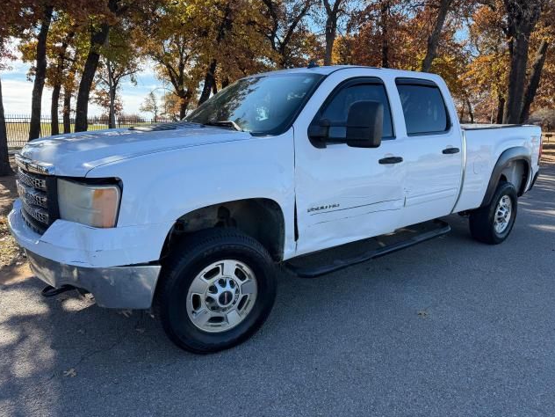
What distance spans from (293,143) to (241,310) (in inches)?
52.2

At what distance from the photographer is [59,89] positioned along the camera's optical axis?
22.7 meters

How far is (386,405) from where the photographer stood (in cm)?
266

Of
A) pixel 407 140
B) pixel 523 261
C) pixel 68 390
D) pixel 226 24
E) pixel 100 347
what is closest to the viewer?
pixel 68 390

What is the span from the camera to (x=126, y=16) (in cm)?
1405

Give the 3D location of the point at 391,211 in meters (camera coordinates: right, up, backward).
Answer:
(1.10, -0.03, -4.22)

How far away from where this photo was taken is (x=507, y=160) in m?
5.61

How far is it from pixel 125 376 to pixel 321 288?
2131 mm

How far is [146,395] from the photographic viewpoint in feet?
8.93

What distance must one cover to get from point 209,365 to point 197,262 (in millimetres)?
741

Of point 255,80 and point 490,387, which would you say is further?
point 255,80

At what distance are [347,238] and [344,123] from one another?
101cm

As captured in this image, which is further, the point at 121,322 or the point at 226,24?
the point at 226,24

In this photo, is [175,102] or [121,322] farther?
[175,102]

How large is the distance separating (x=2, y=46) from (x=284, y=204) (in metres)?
16.4

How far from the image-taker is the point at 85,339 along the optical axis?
335cm

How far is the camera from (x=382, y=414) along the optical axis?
2.57m

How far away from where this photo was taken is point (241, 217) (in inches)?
144

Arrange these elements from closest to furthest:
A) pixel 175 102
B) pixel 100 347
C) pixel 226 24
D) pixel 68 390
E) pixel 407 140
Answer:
pixel 68 390 → pixel 100 347 → pixel 407 140 → pixel 226 24 → pixel 175 102

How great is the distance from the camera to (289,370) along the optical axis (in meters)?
3.00

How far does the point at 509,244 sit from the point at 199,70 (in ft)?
57.8

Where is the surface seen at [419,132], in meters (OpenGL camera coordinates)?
(1.47, 0.78, -4.52)

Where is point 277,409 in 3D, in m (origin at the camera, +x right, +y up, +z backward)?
(0.00, -1.20, -2.61)
